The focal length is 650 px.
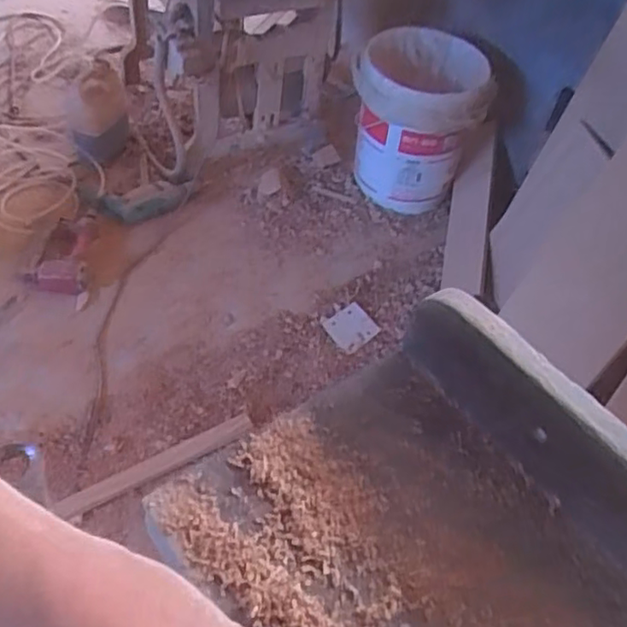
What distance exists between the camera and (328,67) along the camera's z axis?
1.96 m

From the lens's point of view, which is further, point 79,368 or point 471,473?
point 79,368

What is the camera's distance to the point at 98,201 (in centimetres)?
171.8

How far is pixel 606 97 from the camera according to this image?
131.6 centimetres

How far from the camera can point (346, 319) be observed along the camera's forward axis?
1539mm

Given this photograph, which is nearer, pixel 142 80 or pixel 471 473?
pixel 471 473

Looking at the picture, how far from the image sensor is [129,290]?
58.80 inches

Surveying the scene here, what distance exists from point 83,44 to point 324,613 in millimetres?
2331

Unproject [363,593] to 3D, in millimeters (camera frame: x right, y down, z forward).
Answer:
(29, 161, 374)

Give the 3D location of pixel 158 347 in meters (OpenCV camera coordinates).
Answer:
(-0.343, 0.075, 1.435)

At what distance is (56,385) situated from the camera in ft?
4.55

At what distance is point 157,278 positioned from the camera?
1537 mm

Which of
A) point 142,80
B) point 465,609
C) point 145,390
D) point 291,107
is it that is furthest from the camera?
point 142,80

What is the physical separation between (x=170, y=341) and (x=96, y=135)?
717 mm

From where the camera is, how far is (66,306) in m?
1.44

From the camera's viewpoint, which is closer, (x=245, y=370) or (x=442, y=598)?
(x=442, y=598)

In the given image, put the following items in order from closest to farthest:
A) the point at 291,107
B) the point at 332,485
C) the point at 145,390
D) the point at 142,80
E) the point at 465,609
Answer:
the point at 465,609 < the point at 332,485 < the point at 145,390 < the point at 291,107 < the point at 142,80

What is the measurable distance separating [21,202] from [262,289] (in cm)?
67.7

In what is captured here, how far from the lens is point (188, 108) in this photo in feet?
6.61

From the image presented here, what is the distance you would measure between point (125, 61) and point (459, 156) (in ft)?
3.85

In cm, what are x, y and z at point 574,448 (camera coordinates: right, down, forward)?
(16.2, 8.4, 40.2)

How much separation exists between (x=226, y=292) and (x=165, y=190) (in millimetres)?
361

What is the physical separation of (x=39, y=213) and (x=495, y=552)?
5.033 ft
